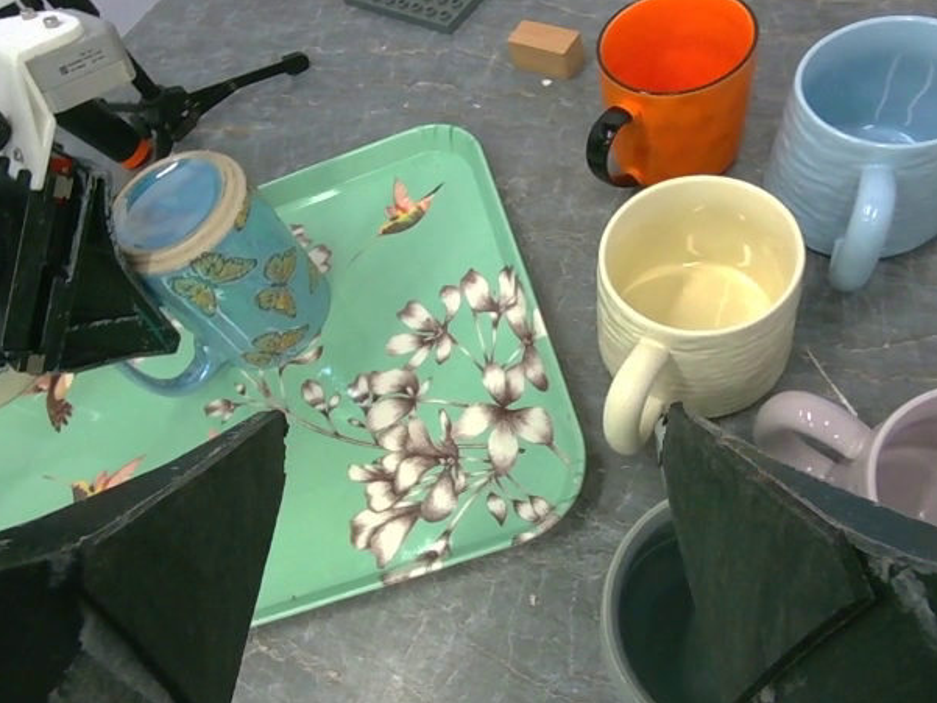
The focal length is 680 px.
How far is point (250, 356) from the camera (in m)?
0.405
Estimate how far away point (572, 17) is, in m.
0.532
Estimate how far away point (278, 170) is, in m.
0.527
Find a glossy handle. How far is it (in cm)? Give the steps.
Position in the image: (856, 251)
Endpoints: (841, 291), (888, 168)
Apparent span = sqrt((888 - 841)^2 + (291 - 168)^2) = 132 px
True span ≈ 6.1 cm
Depth = focal length * true span / apparent span = 680 * 6.1 / 132 = 31.4 cm
